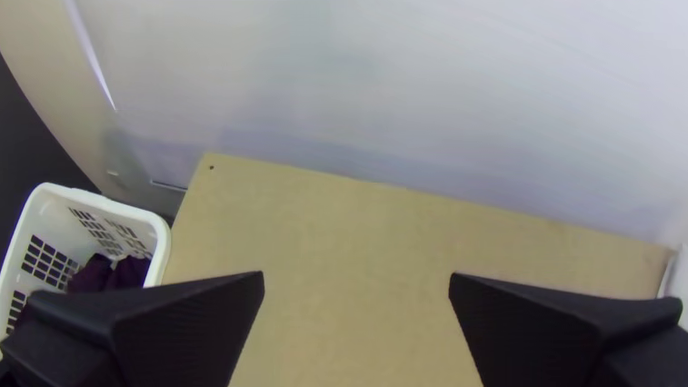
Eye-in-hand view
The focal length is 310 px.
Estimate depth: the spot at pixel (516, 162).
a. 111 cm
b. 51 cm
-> b.
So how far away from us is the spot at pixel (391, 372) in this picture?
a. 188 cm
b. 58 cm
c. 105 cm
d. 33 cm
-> d.
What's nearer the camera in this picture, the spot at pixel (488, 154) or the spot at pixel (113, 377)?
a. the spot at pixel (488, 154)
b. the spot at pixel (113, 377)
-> b.
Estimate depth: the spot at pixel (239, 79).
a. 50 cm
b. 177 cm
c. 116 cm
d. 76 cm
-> a.
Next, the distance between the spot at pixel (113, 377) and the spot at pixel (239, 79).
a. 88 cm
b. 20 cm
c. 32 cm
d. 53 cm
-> d.
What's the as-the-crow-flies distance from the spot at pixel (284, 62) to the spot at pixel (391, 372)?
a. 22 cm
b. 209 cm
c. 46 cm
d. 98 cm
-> c.
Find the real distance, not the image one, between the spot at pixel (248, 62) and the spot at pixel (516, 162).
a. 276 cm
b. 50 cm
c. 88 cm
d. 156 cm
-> b.
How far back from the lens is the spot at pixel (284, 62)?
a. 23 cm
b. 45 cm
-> b.
